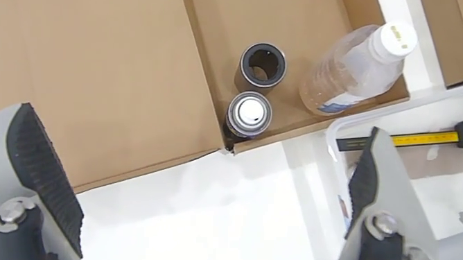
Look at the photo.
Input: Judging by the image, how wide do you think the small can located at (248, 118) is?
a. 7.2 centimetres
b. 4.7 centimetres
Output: b
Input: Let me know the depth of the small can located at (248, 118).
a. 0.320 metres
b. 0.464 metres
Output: a
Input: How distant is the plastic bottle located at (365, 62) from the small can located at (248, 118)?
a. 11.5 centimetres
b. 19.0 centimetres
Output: a
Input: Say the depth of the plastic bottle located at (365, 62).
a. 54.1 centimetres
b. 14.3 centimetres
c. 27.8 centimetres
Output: c
